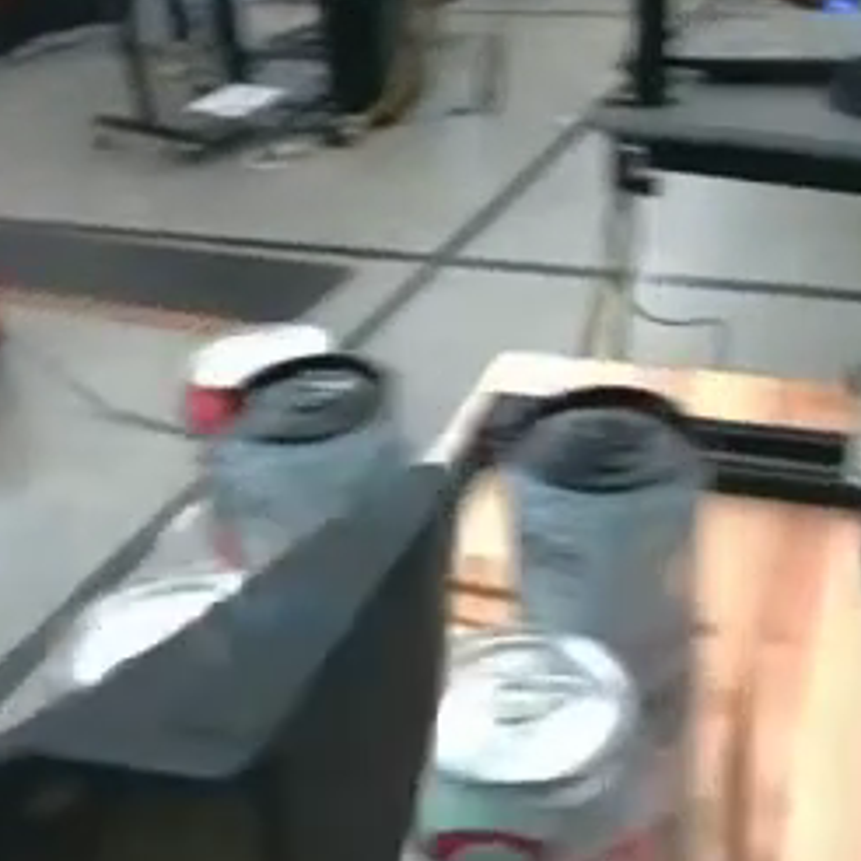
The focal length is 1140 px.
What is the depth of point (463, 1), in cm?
590.6
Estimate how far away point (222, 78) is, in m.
4.660
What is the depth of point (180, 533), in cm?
217.0
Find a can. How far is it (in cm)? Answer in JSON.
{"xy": [306, 449], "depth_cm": 32.5}
